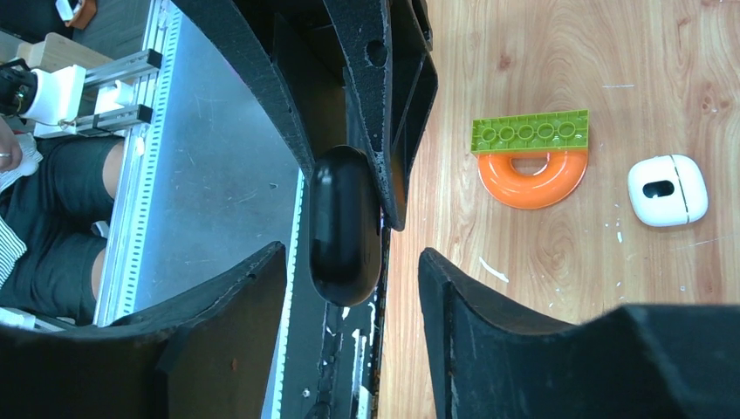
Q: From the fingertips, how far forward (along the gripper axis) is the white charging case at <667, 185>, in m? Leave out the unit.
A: 0.110
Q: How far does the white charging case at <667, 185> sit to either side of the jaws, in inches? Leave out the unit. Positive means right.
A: 9.1
